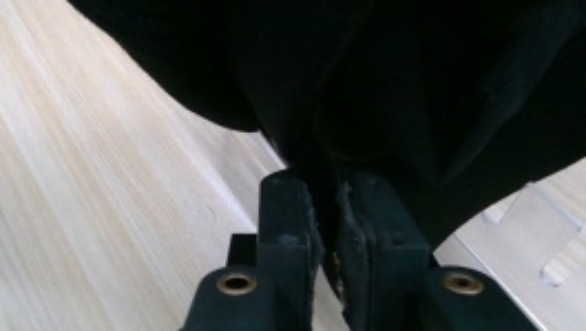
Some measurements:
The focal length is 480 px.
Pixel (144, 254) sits 24.8 cm from the camera.
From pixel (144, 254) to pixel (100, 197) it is 4.5 cm.
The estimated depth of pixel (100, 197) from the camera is 26.4 cm.
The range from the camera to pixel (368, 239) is 8.3 cm.
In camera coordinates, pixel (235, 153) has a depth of 29.2 cm.
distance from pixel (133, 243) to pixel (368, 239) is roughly 19.6 cm
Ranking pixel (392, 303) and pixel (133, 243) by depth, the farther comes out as pixel (133, 243).
